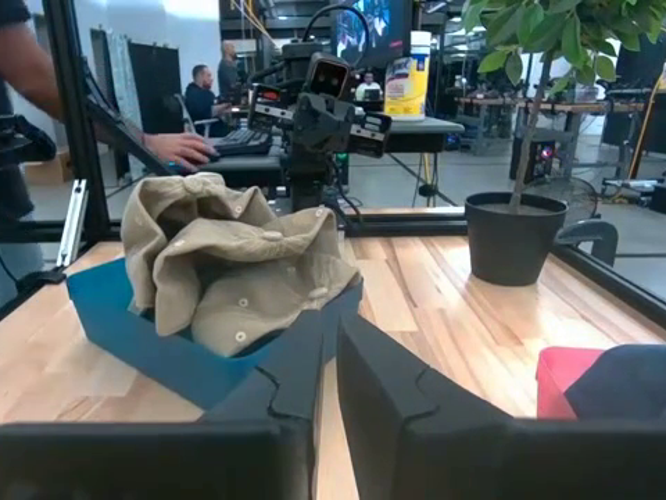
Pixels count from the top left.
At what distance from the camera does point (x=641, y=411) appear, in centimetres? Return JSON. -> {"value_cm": 25.4}
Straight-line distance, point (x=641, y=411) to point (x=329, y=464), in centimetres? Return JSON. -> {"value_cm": 18.7}
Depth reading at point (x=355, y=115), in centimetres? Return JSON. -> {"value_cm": 59.3}
